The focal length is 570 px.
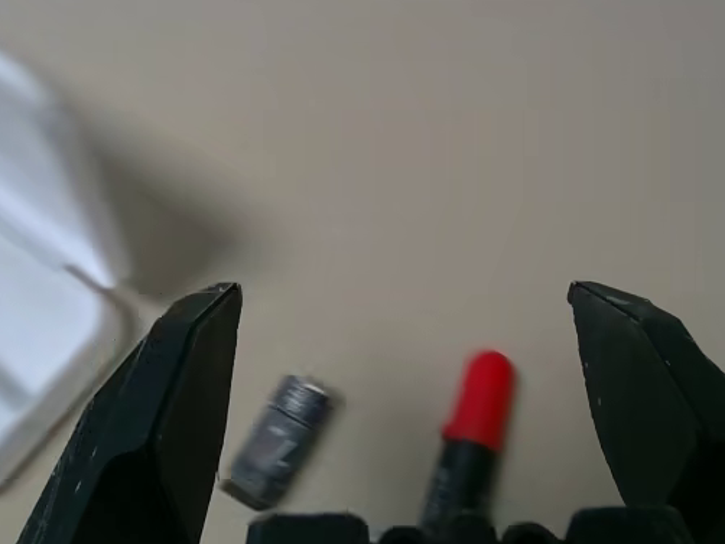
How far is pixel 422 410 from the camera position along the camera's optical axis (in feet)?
0.658

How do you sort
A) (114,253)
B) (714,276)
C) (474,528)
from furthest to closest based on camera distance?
1. (714,276)
2. (114,253)
3. (474,528)

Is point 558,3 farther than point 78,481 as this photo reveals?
Yes

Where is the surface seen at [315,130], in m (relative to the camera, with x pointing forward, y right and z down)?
(0.259, -0.022, -0.065)

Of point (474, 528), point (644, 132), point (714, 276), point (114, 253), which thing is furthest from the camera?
point (644, 132)

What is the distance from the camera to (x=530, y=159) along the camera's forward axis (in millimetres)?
243

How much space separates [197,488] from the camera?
9.1 centimetres

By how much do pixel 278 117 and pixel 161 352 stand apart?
0.195 m

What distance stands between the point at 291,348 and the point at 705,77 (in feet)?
0.727

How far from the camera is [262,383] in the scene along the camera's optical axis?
8.25 inches

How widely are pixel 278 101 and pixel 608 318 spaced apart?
0.674 feet

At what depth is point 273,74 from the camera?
276mm

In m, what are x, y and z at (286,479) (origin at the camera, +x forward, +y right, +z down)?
(0.189, -0.025, 0.069)

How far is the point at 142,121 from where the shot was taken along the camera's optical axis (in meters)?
0.269

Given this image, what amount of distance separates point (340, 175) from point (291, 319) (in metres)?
0.069

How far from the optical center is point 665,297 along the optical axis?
211 mm

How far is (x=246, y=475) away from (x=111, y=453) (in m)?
0.119

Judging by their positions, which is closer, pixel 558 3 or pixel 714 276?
pixel 714 276

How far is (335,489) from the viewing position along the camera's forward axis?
19.1 centimetres

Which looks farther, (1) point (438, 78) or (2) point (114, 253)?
(1) point (438, 78)

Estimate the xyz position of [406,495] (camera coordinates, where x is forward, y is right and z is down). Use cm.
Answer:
(18.9, 1.5, 7.4)

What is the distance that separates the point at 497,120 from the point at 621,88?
0.196 ft

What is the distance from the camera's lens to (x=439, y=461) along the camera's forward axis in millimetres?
187
